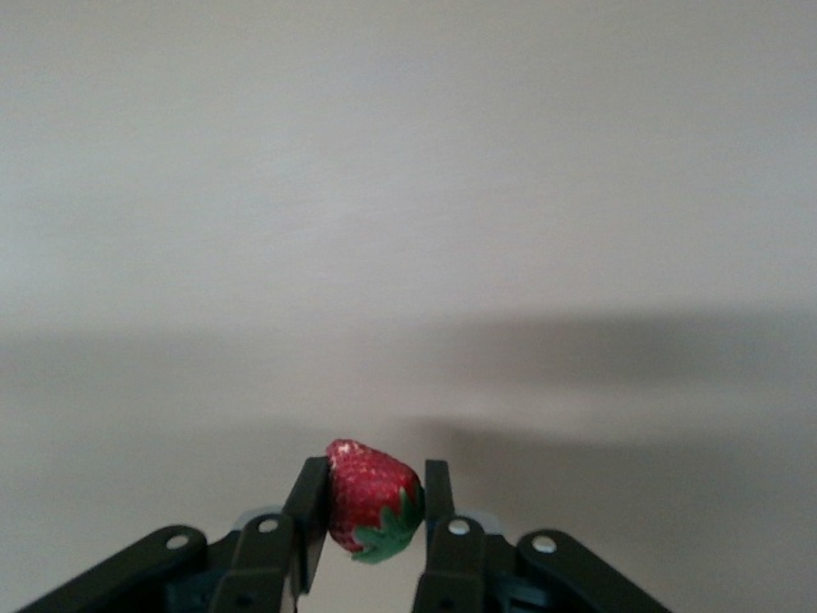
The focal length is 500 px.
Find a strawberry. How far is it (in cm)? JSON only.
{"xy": [375, 514], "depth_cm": 13.2}
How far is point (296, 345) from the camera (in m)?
0.23
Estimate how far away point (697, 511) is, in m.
0.20
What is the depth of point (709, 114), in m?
0.19
